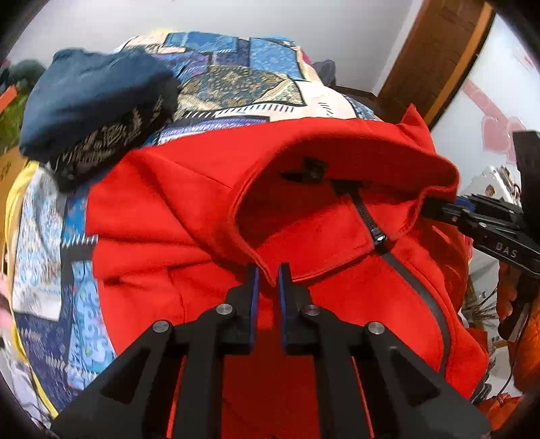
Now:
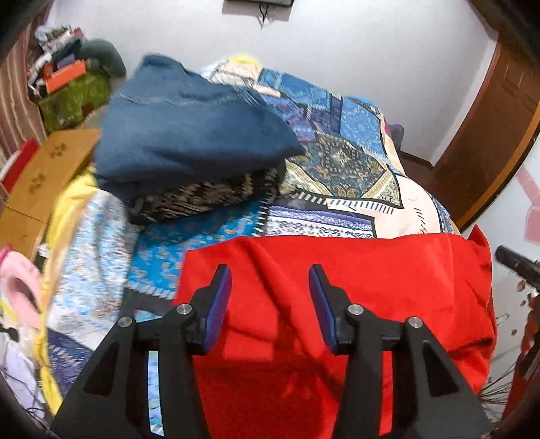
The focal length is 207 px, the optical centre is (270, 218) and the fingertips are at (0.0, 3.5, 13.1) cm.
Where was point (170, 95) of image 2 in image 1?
[73, 74]
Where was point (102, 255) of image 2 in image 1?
[43, 226]
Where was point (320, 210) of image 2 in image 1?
[207, 120]
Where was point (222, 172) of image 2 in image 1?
[108, 111]
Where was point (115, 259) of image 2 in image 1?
[52, 225]
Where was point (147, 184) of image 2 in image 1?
[55, 142]
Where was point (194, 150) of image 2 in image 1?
[81, 99]
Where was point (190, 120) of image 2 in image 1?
[82, 84]
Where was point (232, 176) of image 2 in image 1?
[120, 115]
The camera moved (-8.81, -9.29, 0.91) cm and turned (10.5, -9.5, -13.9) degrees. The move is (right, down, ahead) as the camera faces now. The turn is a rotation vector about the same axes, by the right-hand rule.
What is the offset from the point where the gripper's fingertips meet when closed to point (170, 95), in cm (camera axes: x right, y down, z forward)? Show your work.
In image 1: (73, 74)
Lens distortion: too large to triangulate
Estimated depth ≈ 22.8 cm
Right of the camera ≈ -14.0 cm
Down from the camera ≈ -17.2 cm
Offset = (right, down, depth) - fingertips = (-14.0, -17.2, 22.8) - (0.0, 3.5, 13.1) = (-14.0, -20.7, 9.7) cm
Would closing now pinch that exact spot? no
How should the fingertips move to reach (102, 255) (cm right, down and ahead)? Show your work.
In image 1: (43, 226)
Lens distortion: too large to triangulate
Estimated depth ≈ 22.8 cm
Right of the camera ≈ -24.9 cm
Down from the camera ≈ 5.6 cm
Offset = (right, down, depth) - fingertips = (-24.9, 5.6, 22.8) - (0.0, 3.5, 13.1) = (-24.9, 2.1, 9.7) cm
Would closing now pinch that exact spot? no
